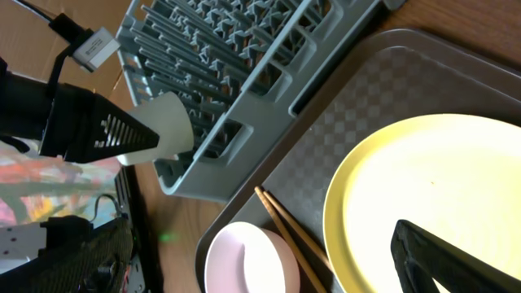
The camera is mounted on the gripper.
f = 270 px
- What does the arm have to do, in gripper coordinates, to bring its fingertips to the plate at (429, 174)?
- 5.7 inches right, 1.8 inches down, 4.8 inches forward
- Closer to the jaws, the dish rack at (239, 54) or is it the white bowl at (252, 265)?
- the white bowl
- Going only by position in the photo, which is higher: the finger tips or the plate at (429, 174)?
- the plate at (429, 174)
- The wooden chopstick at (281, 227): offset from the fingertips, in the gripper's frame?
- 1.0 inches right, 5.7 inches down, 6.7 inches forward
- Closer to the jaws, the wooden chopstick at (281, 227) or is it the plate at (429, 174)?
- the plate
